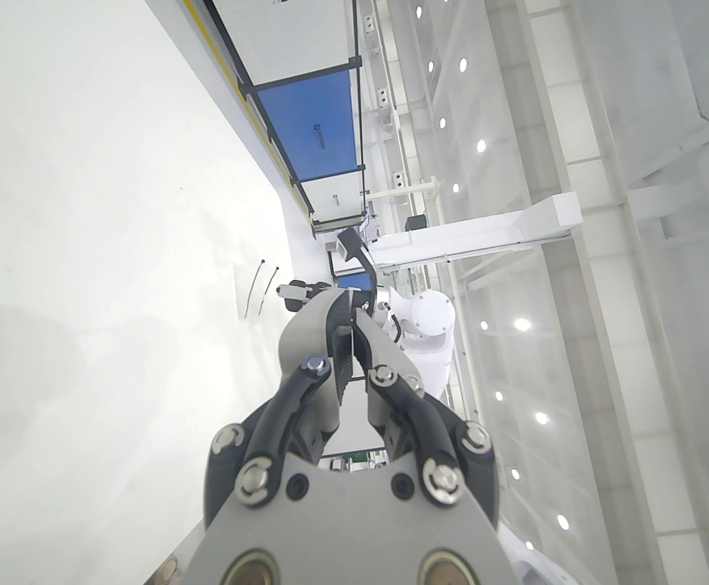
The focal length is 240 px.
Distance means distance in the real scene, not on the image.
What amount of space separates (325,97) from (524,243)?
2756mm

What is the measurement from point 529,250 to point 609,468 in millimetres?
2533

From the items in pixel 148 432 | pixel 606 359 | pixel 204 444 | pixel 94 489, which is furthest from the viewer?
pixel 606 359

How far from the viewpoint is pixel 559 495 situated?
10.538 ft

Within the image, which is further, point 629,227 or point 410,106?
point 410,106

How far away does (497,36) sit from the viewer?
3044mm

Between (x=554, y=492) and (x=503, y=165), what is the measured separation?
171.81 inches

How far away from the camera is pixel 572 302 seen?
2844mm

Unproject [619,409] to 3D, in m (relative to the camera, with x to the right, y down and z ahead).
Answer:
(2.715, 1.127, 2.442)

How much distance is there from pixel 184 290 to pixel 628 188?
3916 millimetres

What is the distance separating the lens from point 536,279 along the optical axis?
10.322ft

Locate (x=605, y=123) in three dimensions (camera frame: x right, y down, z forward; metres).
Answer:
(2.676, -1.767, 2.540)

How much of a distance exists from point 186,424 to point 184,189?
0.880ft

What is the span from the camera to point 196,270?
0.306 m

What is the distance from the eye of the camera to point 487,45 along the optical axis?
3.188m

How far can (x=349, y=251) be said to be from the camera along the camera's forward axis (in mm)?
389

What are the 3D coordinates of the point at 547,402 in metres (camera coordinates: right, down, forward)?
(2.629, 1.387, 3.208)

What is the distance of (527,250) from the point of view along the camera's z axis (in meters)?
3.222

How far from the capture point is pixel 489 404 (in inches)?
170.02

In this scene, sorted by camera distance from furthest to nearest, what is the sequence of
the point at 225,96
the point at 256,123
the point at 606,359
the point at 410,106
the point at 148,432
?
the point at 410,106 > the point at 606,359 > the point at 256,123 > the point at 225,96 > the point at 148,432

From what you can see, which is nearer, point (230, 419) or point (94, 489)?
point (94, 489)

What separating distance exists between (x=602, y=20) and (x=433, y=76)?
2357 mm

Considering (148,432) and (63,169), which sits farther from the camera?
(148,432)
